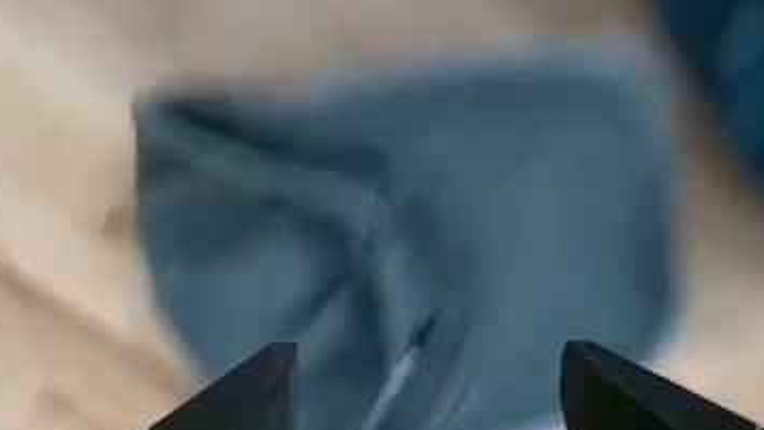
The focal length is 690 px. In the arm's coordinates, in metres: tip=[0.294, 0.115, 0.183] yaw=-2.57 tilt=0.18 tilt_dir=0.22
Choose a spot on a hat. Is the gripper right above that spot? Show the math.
Hat: pixel (405, 272)
Spot straight below the gripper: (475, 164)
Gap right in the image ~ -0.027 m
Gap up in the image ~ -0.044 m
Image right, in the arm's axes = (cos(yaw), sin(yaw)) = (cos(-2.57), sin(-2.57)) = (-0.841, -0.541)
Image up, in the arm's axes = (-sin(yaw), cos(yaw)) = (0.541, -0.841)
Move = gap right * image right + gap up * image up = -0.027 * (-0.841, -0.541) + (-0.044) * (0.541, -0.841) = (-0.001, 0.052) m
New position = tip + move = (0.294, 0.115) + (-0.001, 0.052) = (0.293, 0.167) m
Distance to move = sqrt((-0.001)**2 + 0.052**2) = 0.052 m
Lined up (within 0.02 m)? 0.052 >= 0.02, so no
